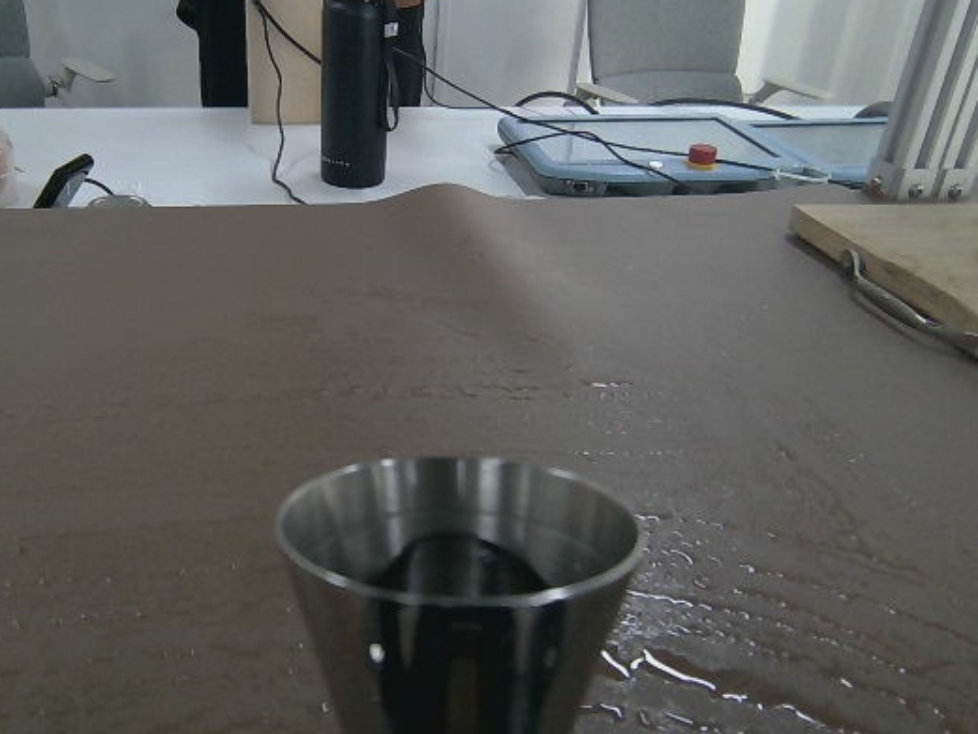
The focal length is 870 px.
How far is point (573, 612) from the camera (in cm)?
13.9
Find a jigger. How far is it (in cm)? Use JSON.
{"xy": [462, 582], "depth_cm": 17.4}
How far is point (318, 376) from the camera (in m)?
0.382
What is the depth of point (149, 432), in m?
0.338
